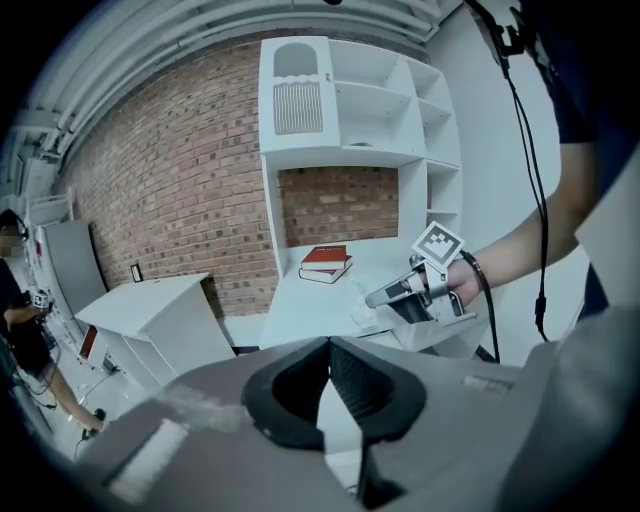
- What distance is the spot at (401,243) from the camera at in mm?
= 872
- How far from the camera would you say the spot at (300,203) is in mm?
= 833
- Work out how much farther the spot at (221,220) lies from the camera than the spot at (337,345) does. Measure in mm.
= 704
- how far the spot at (337,345) from the spot at (203,234)
Measure in mm.
= 1075
- Depth estimate for the spot at (347,324), please. Measure in mm.
= 360
- How far is it from the spot at (300,203) over to the spot at (347,324) in mm?
= 709
- Answer this for the image: the spot at (203,234) closer to the camera than the spot at (315,275)?
= Nope
